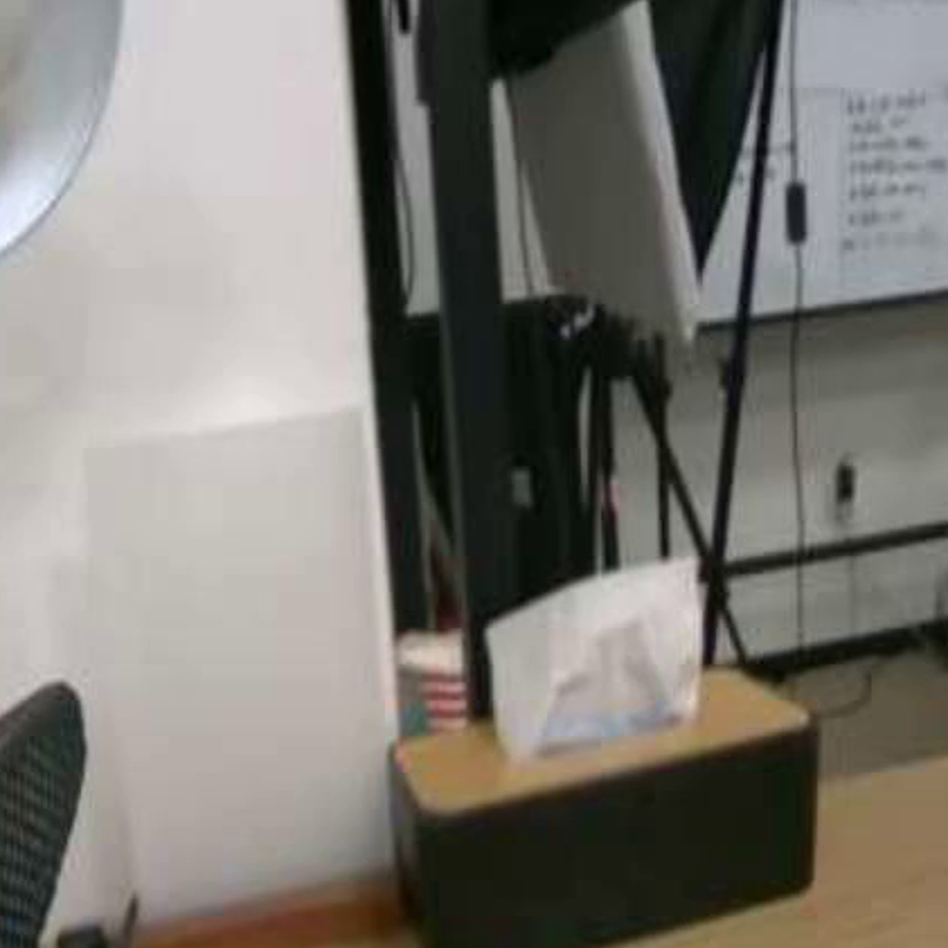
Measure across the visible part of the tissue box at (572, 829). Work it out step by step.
Real size ~ 23.1 cm
Edge pixels: (401, 872), (816, 768)
Size in pixels = sqrt((816 - 401)**2 + (872 - 768)**2) = 428 px
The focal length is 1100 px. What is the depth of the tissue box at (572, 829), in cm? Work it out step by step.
Depth = focal length * real size / size in pixels = 1100 * 23.1 / 428 = 59.4 cm
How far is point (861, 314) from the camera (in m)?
2.647
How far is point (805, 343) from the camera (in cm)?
283.8
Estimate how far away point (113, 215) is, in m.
0.577
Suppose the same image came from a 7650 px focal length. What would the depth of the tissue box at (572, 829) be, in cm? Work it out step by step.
Depth = focal length * real size / size in pixels = 7650 * 23.1 / 428 = 412.9 cm
